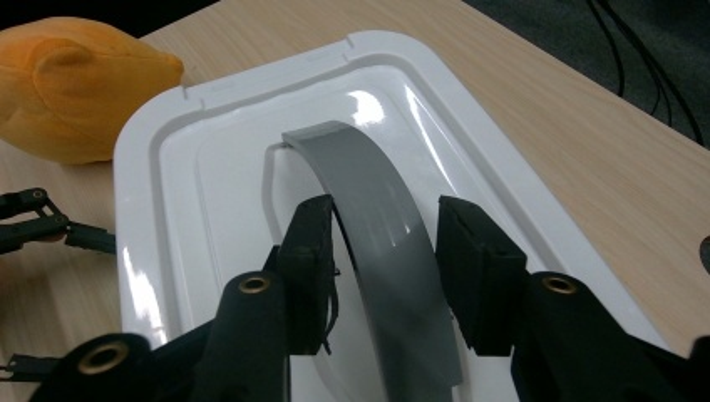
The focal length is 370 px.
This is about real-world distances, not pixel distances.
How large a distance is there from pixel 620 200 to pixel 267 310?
1.079 feet

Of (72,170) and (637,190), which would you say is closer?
(637,190)

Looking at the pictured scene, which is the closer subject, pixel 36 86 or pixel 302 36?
pixel 36 86

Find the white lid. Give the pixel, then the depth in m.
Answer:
[208, 168], 0.219 m

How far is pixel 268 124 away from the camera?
0.234 metres

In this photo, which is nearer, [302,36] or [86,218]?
[86,218]

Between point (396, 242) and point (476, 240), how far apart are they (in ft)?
0.079

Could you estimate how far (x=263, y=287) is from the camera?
0.068 metres

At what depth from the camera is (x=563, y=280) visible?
0.225 feet

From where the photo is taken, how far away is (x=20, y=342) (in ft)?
0.852

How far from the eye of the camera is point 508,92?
13.99 inches

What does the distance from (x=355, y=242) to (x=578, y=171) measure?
0.944 feet

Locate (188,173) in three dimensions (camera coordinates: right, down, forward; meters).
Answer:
(-0.099, -0.016, 0.216)

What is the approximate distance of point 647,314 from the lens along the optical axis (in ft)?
0.823

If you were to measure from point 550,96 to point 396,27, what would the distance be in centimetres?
18.1

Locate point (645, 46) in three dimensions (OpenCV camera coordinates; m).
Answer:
(1.048, -0.557, 1.301)

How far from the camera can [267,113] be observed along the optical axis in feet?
0.782

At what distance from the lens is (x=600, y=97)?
349mm
